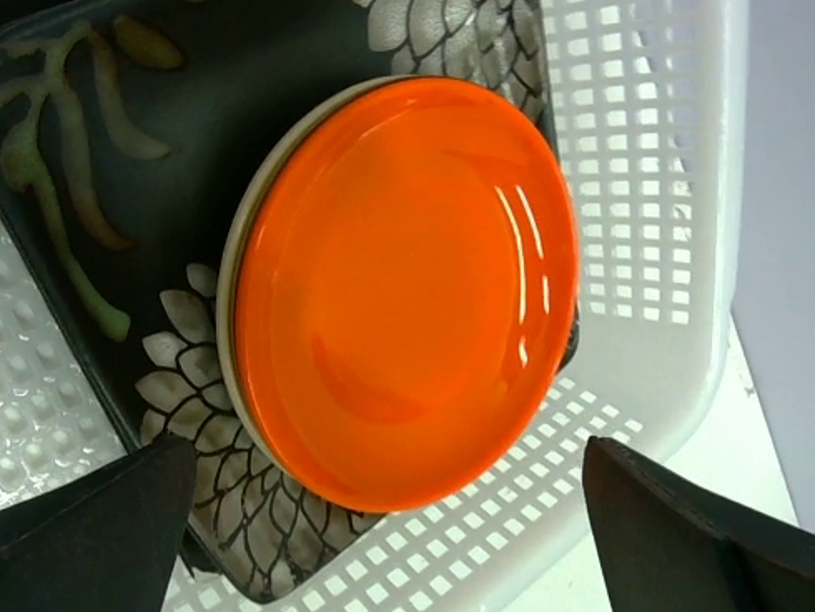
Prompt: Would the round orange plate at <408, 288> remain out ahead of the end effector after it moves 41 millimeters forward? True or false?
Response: true

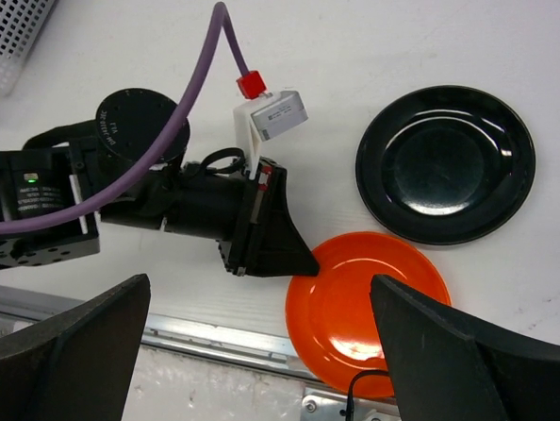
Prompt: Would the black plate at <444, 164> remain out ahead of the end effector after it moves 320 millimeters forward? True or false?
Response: false

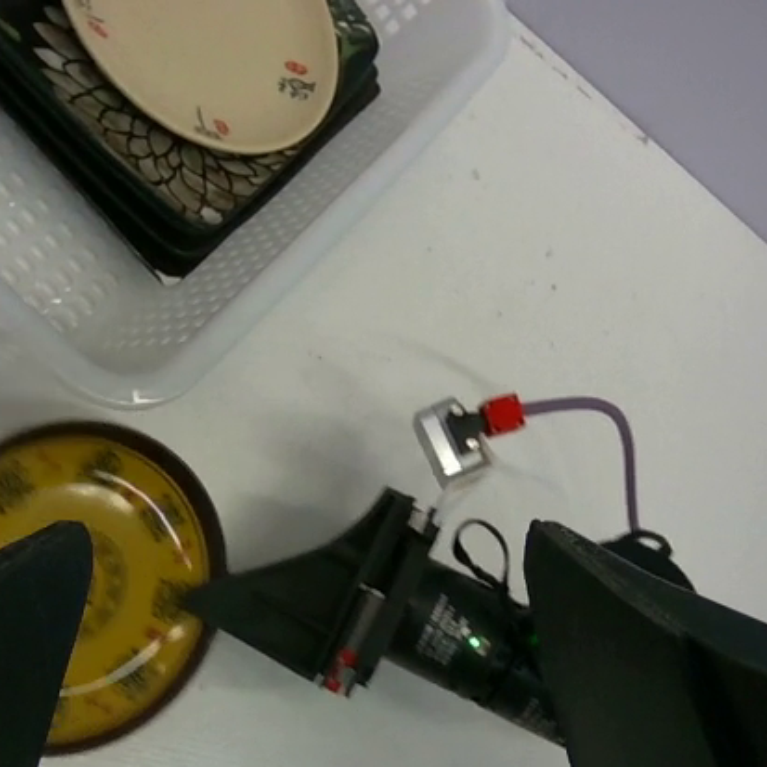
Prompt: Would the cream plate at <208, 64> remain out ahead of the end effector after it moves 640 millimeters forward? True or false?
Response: false

